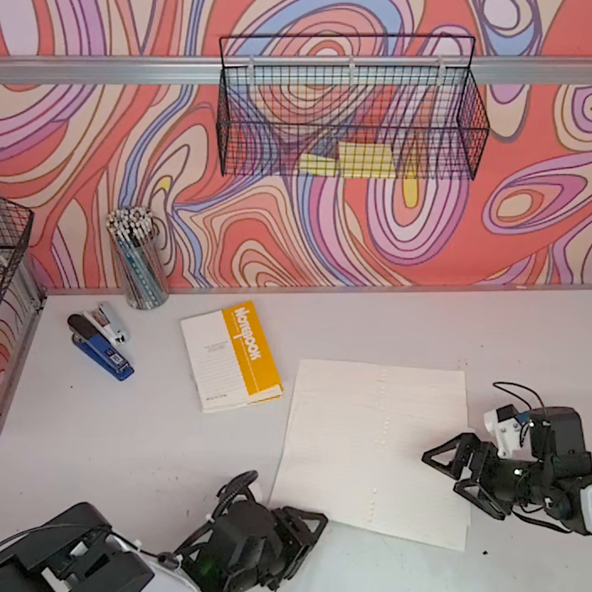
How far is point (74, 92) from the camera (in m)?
0.95
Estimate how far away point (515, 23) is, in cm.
89.2
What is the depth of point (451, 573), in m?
0.88
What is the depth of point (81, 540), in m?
0.51
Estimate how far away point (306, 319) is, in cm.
120.7
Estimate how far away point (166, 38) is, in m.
0.90
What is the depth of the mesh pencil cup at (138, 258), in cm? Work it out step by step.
True size ≈ 20.0 cm
Endpoints: (129, 205), (148, 310)
Size in the image = sqrt((148 - 129)^2 + (310 - 205)^2) = 107 px
Focal length ≈ 620 px
Distance = focal length * true size / size in the image = 620 * 20.0 / 107 = 115.9 cm
